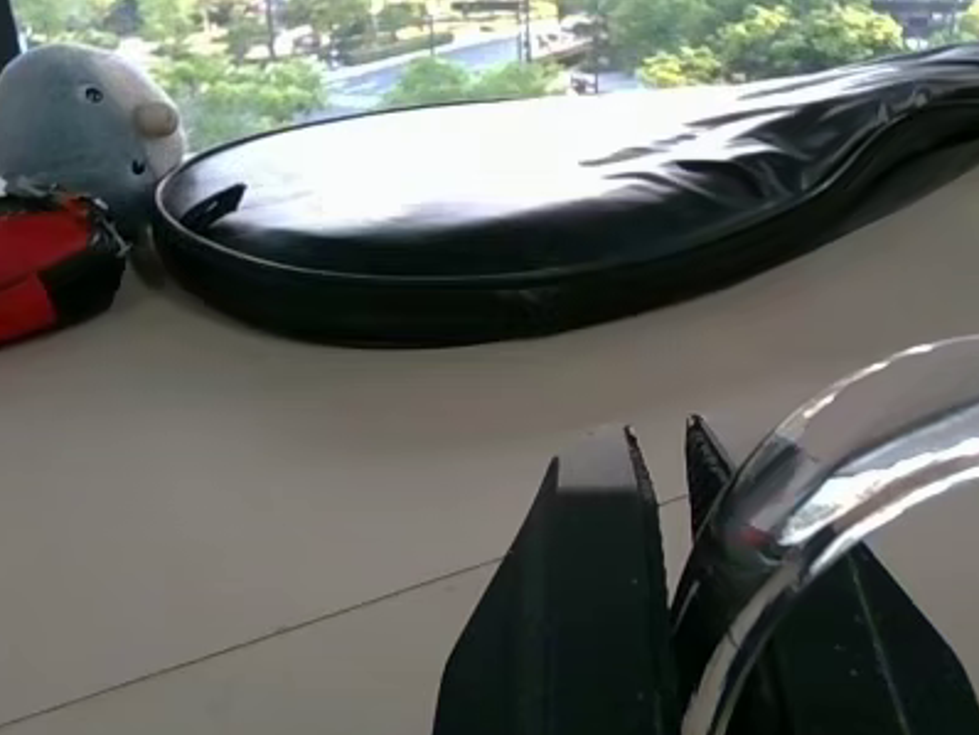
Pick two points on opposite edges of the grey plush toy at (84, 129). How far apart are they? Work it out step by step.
True span ≈ 5.2 cm
Endpoints: (59, 186), (118, 56)
Apparent span = √((118 - 59)² + (186 - 56)²) = 143 px
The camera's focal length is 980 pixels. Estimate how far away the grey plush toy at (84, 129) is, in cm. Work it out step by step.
Depth = focal length · true span / apparent span = 980 · 5.2 / 143 = 35.6 cm
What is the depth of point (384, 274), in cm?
28.1
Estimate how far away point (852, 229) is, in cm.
38.0
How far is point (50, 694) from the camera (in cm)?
15.9
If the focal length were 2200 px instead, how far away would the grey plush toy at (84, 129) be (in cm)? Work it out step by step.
Depth = focal length · true span / apparent span = 2200 · 5.2 / 143 = 80.0 cm
